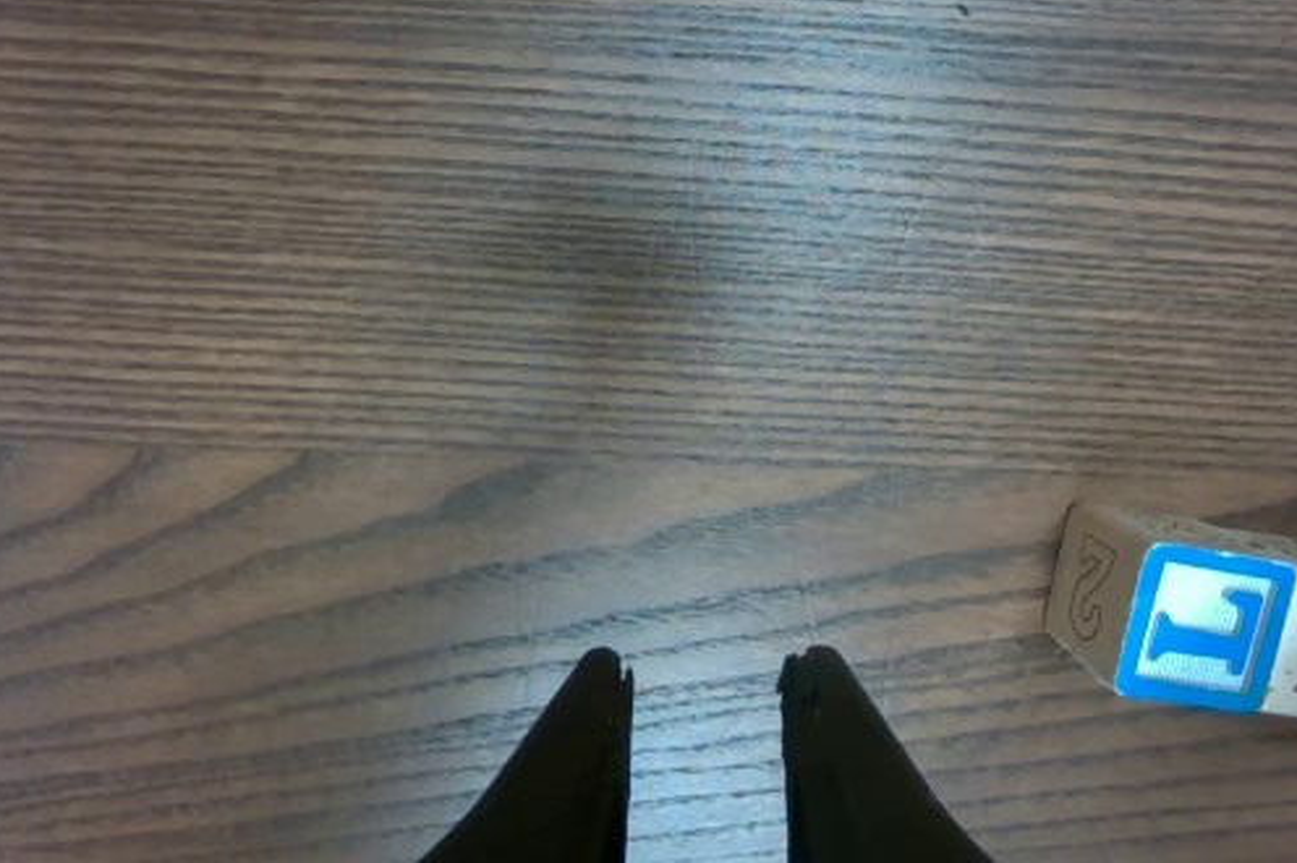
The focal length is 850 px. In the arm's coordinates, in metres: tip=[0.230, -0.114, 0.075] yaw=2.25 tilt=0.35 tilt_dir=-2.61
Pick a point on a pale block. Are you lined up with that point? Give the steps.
Pale block: at (1222, 618)
Where the gripper would land: (673, 508)
Offset right in the picture ≈ 0.102 m
Offset up in the picture ≈ -0.014 m
Picture right, in the arm's axes = (cos(yaw), sin(yaw)) = (cos(2.25), sin(2.25)) = (-0.628, 0.778)
Picture up, in the arm's axes = (-sin(yaw), cos(yaw)) = (-0.778, -0.628)
Move = offset right × picture right + offset up × picture up = 0.102 × (-0.628, 0.778) + (-0.014) × (-0.778, -0.628) = (-0.053, 0.088) m
Target = tip + move = (0.230, -0.114) + (-0.053, 0.088) = (0.177, -0.026) m
Length of the move = √((-0.053)² + 0.088²) = 0.103 m
Lined up (within 0.02 m)? 0.103 ≥ 0.02, so no
